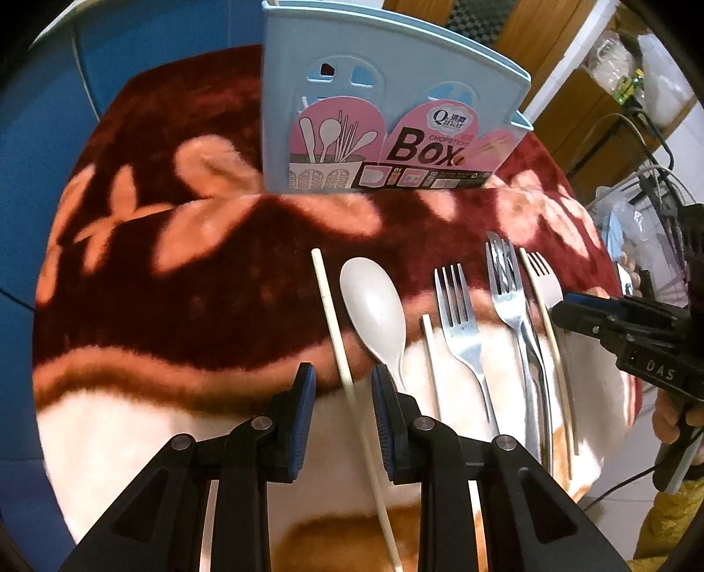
real distance the light blue utensil box at (387, 115) to point (291, 121): 48 millimeters.
pale chopstick in frame: True.
white spoon (x, y): (374, 308)
